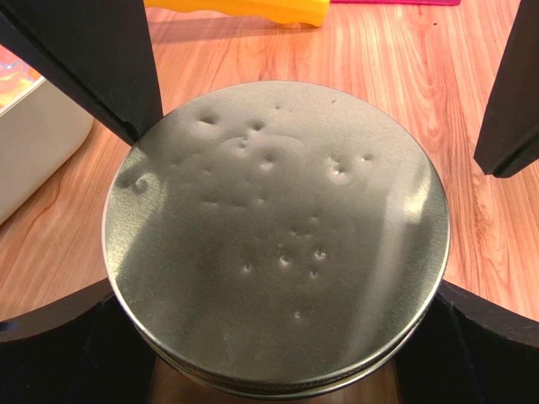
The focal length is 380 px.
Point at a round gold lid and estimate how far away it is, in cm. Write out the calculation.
Pixel: (277, 228)
Edges: (119, 168), (428, 308)
Size in pixels = √((428 - 119)² + (308 - 168)²) = 339 px
Physical size ≈ 7.7 cm
Depth = focal length × physical size / size in pixels = 380 × 7.7 / 339 = 8.6 cm
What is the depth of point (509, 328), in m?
0.078
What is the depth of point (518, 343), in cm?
6.7
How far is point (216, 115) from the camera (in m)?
0.101
